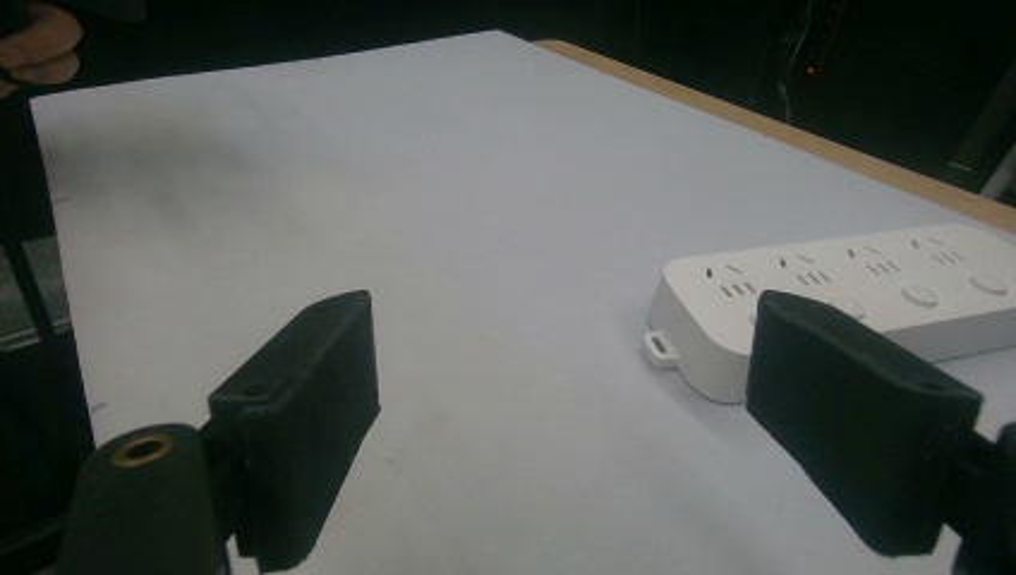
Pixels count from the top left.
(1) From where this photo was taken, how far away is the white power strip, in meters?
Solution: The white power strip sits about 0.244 metres away.
